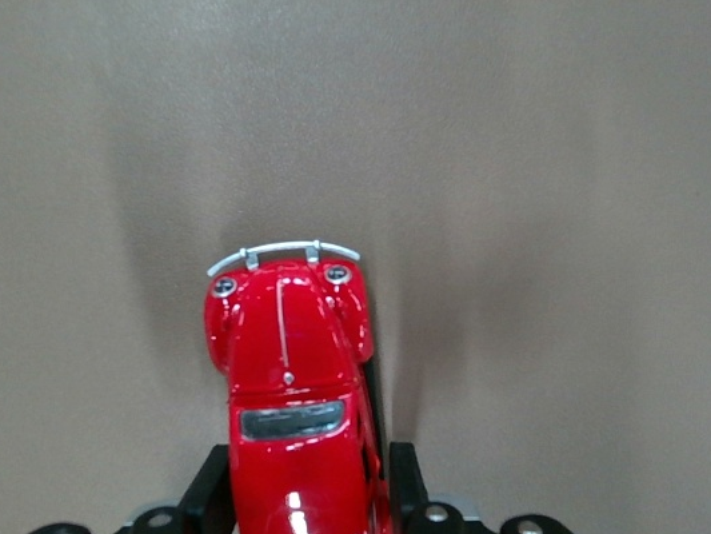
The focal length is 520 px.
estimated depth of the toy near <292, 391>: 133 millimetres
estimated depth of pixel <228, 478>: 148 millimetres
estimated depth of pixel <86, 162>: 150 millimetres
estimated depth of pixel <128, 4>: 144 millimetres
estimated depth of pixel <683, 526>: 171 millimetres
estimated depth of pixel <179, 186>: 151 millimetres
